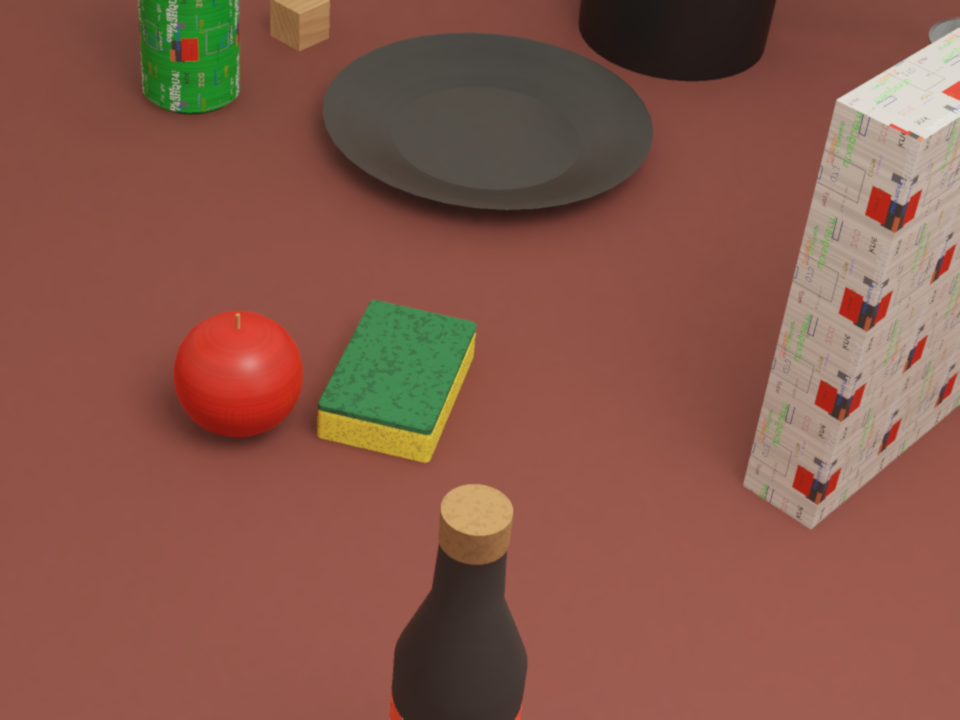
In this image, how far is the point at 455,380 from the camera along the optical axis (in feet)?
3.605

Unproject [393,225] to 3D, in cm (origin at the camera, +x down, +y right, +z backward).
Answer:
(-9.8, -6.3, -126.1)

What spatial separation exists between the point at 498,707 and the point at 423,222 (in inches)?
22.57

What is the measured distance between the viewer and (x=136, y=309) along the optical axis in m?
1.163

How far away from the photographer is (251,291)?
1.188 m

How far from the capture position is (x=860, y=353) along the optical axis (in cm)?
96.1

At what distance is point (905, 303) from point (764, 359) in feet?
0.680

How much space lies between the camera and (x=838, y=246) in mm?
940

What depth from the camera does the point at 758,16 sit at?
144.4 centimetres

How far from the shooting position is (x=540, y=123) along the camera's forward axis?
1.378m

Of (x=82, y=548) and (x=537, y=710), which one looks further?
(x=82, y=548)

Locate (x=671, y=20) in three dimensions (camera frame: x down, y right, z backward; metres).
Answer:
(-0.279, 0.157, -1.419)

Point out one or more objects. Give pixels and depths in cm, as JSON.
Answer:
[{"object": "cube", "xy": [300, 22], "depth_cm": 142.7}, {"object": "sponge", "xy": [397, 381], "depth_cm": 108.1}]

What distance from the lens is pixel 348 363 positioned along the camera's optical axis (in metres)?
1.091

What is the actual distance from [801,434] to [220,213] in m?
0.471

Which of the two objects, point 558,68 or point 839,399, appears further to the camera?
point 558,68

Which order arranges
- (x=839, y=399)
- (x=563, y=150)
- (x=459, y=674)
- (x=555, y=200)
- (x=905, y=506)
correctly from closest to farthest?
(x=459, y=674)
(x=839, y=399)
(x=905, y=506)
(x=555, y=200)
(x=563, y=150)

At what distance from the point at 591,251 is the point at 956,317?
0.967 ft
